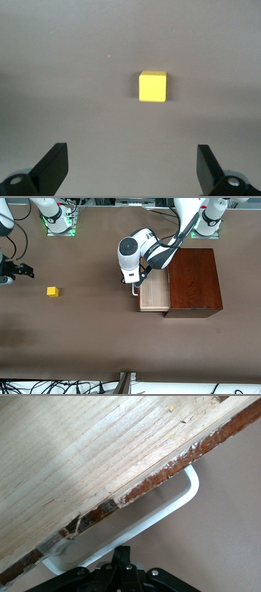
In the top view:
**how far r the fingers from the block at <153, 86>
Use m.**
~0.259 meters

